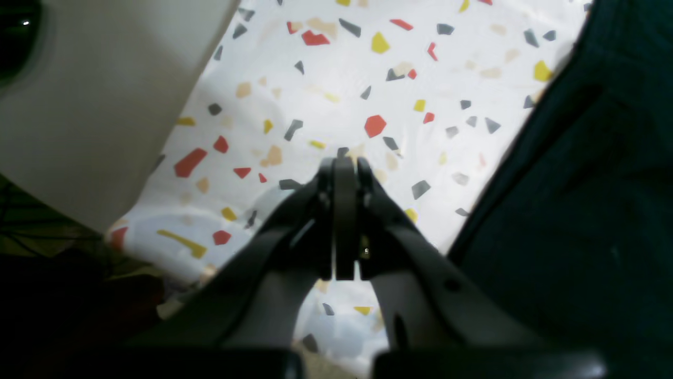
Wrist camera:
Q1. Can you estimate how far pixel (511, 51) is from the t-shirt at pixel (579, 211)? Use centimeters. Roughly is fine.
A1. 11 centimeters

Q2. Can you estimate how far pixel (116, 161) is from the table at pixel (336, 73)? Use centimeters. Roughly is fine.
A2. 15 centimeters

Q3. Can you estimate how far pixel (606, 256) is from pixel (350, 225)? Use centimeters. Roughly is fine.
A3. 17 centimeters

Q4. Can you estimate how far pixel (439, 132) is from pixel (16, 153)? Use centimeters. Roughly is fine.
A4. 27 centimeters

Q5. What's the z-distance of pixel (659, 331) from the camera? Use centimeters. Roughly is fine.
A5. 17 centimeters

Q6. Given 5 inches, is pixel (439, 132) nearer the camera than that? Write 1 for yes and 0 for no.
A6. 0

